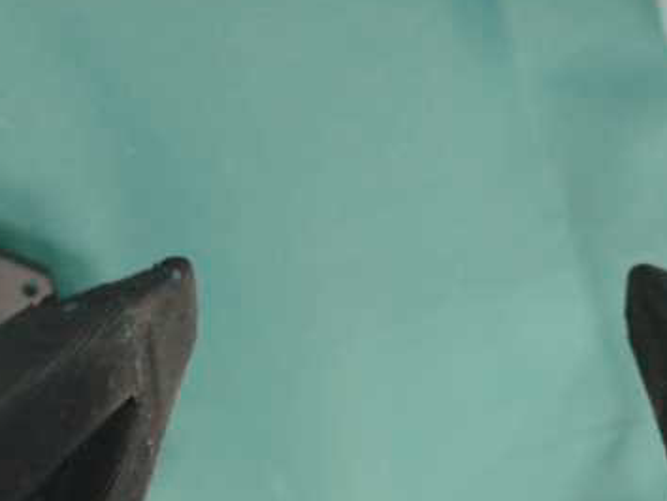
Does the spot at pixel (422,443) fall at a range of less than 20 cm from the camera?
no
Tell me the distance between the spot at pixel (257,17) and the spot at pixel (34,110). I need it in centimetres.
roughly 8.1 cm
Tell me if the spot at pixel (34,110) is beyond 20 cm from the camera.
yes
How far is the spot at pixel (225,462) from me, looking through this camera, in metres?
roughly 0.462 m
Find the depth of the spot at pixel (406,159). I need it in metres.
roughly 0.426 m
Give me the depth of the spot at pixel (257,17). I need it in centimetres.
roughly 40.4 cm
